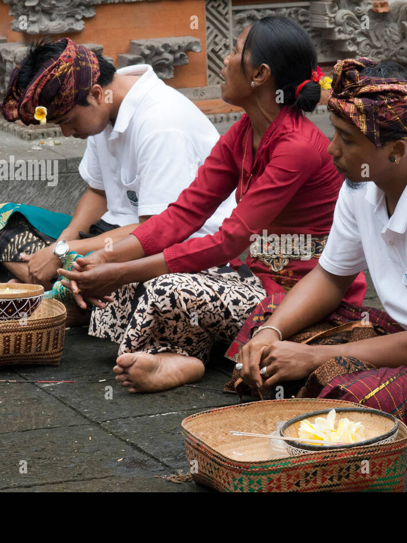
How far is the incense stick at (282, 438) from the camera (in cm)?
272.7
